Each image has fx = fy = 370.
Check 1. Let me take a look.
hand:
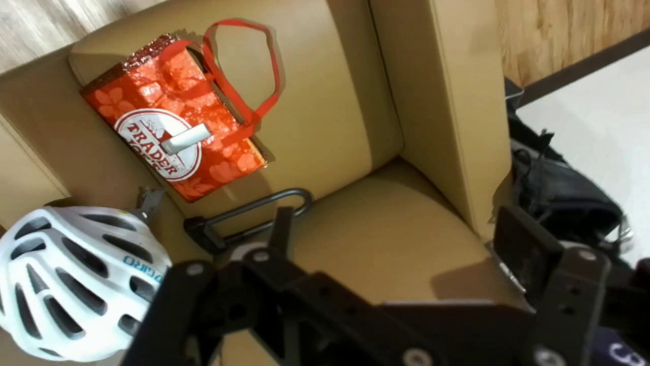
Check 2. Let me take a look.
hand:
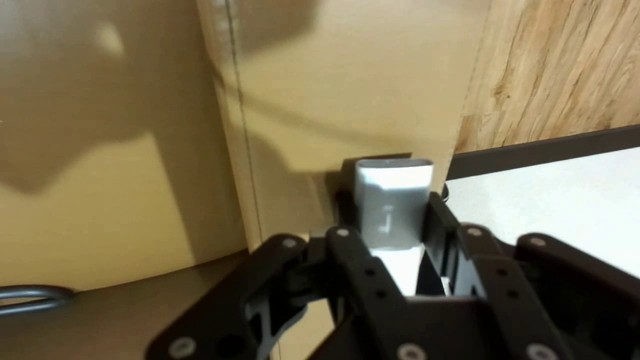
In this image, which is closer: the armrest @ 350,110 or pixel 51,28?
the armrest @ 350,110
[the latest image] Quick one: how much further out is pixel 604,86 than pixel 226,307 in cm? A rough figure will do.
101cm
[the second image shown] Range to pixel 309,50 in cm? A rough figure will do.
13cm
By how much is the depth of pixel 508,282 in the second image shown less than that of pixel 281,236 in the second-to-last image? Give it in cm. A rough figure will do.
4cm
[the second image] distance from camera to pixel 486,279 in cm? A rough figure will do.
10cm
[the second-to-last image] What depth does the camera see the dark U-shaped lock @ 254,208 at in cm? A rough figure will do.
86cm
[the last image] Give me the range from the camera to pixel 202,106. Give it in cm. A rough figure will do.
37cm
